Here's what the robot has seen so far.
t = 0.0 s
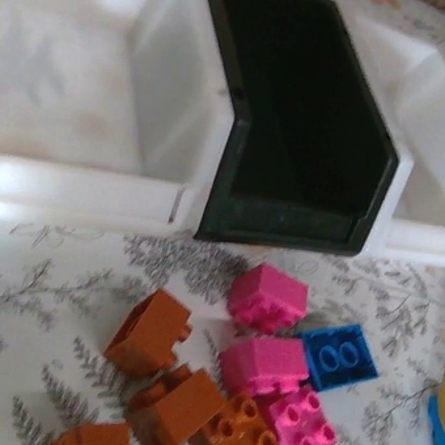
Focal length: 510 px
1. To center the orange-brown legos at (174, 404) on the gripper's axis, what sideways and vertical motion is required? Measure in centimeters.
Left 0.3 cm; down 9.8 cm.
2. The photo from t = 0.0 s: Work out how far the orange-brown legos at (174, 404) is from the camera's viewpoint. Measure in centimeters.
21.3 cm.
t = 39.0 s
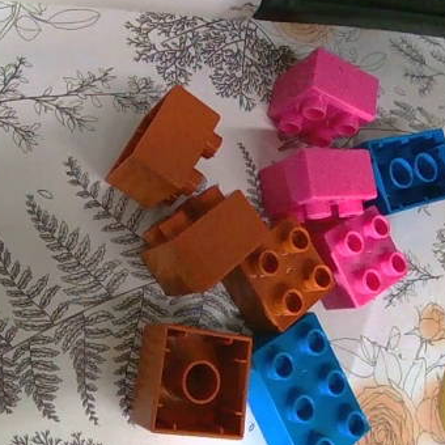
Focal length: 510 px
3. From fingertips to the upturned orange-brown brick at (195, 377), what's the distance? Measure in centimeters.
7.5 cm.
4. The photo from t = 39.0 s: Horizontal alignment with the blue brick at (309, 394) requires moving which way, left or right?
Right.
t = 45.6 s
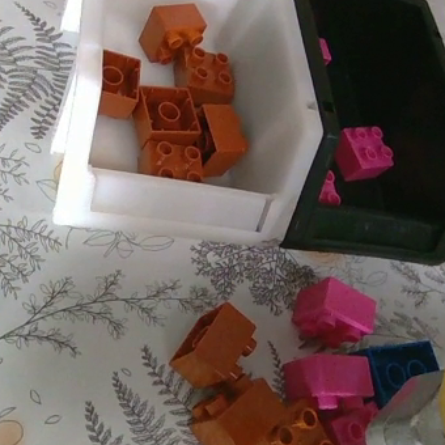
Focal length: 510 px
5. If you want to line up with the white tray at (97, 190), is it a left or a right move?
Left.
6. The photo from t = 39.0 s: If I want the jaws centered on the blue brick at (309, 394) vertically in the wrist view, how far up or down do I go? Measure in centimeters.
Down 6.6 cm.
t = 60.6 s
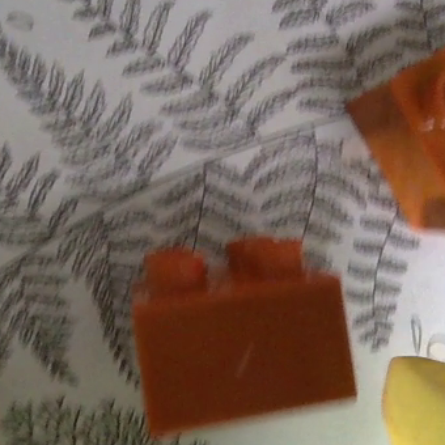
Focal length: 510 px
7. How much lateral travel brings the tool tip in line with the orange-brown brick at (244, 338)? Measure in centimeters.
Right 0.8 cm.
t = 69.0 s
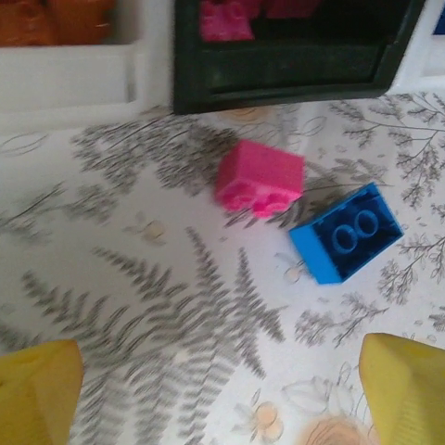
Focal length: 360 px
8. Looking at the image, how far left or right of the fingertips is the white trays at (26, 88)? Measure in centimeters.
Left 6.6 cm.
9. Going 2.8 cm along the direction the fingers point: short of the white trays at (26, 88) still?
Yes.
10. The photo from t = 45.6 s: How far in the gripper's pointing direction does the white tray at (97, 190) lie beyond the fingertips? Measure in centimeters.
14.1 cm.
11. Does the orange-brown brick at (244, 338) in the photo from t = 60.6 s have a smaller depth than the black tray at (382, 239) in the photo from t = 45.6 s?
Yes.
